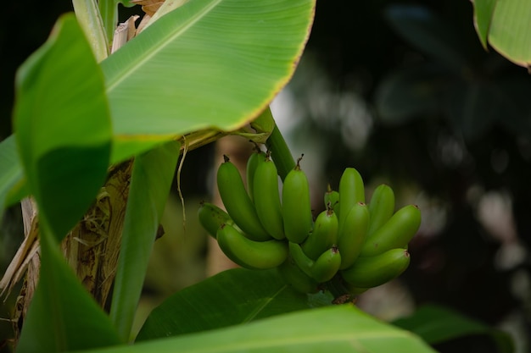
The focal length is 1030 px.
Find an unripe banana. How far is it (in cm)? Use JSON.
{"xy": [296, 206], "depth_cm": 131.4}
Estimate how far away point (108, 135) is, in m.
1.006
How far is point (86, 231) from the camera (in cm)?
132.6
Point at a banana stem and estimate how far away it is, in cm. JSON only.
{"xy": [280, 152], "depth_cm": 138.6}
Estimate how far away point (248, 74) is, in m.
1.206
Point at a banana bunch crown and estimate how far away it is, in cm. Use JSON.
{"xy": [307, 239], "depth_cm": 135.7}
